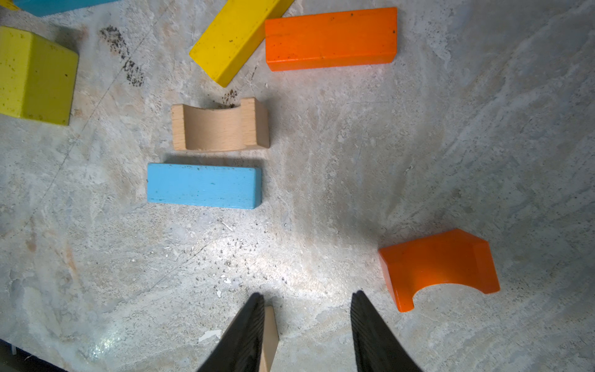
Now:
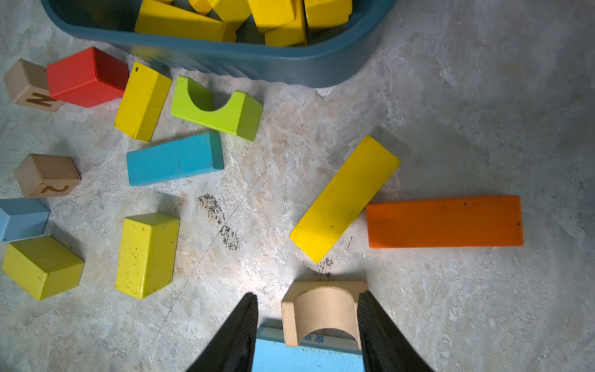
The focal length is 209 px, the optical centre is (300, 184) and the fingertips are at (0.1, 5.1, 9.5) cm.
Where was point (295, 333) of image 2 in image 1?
[184, 135]
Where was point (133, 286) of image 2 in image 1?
[10, 103]
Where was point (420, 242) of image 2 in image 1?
[311, 53]
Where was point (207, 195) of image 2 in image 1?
[110, 28]
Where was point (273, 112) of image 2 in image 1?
out of view
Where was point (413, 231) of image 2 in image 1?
[306, 42]
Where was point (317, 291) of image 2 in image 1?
[216, 112]
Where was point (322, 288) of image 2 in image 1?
[221, 110]
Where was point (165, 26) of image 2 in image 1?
out of view
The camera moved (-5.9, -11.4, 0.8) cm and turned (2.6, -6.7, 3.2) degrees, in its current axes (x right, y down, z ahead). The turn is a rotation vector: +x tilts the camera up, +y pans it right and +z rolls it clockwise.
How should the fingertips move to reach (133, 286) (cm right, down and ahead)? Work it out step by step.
Same point in image 1: (10, 103)
Lens distortion: small, but non-square pixels can throw off triangulation
Estimated depth ≈ 17.0 cm
Right of the camera ≈ -13.6 cm
Down from the camera ≈ 7.8 cm
From the fingertips = (right, down, depth) - fingertips = (-13.6, 7.8, 17.0) - (0.1, 5.1, 9.5) = (-13.7, 2.7, 7.5) cm
Is that point where the fingertips would close? no
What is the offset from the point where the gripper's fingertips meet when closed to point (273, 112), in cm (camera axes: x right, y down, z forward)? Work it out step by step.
Same point in image 1: out of view, so can't triangulate
Estimated depth ≈ 17.4 cm
Right of the camera ≈ -2.2 cm
Down from the camera ≈ -5.6 cm
From the fingertips = (right, down, depth) - fingertips = (-2.2, -5.6, 17.4) - (0.1, 5.1, 9.5) = (-2.3, -10.7, 7.9) cm
Is that point where the fingertips would close? no
